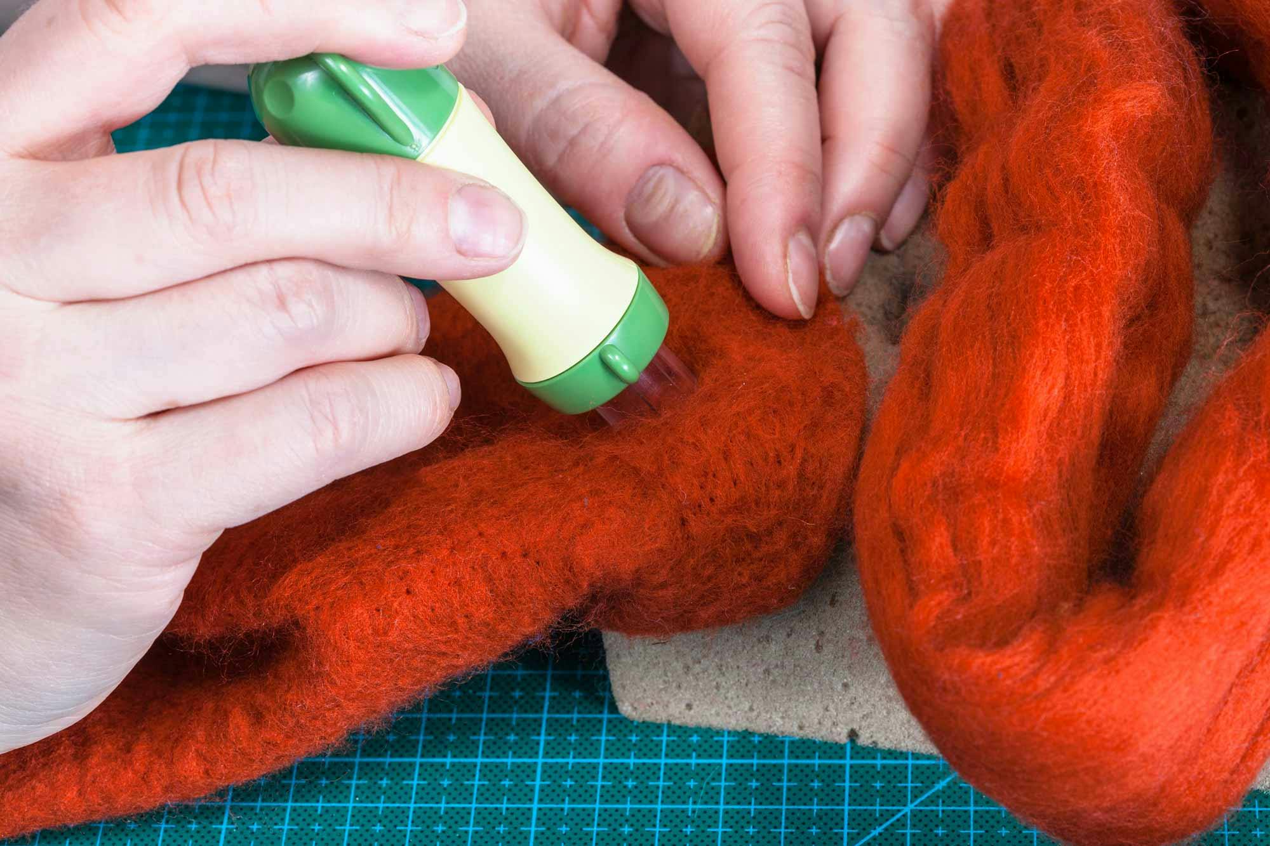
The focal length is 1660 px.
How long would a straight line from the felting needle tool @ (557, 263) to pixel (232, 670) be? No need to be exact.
11 cm

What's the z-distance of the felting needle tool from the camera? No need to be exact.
28 cm

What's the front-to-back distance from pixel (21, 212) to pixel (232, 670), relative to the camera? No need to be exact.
6 cm

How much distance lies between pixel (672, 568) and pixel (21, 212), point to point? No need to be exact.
12 cm

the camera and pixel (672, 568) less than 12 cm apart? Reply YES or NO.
NO

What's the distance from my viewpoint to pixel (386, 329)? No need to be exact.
29 cm

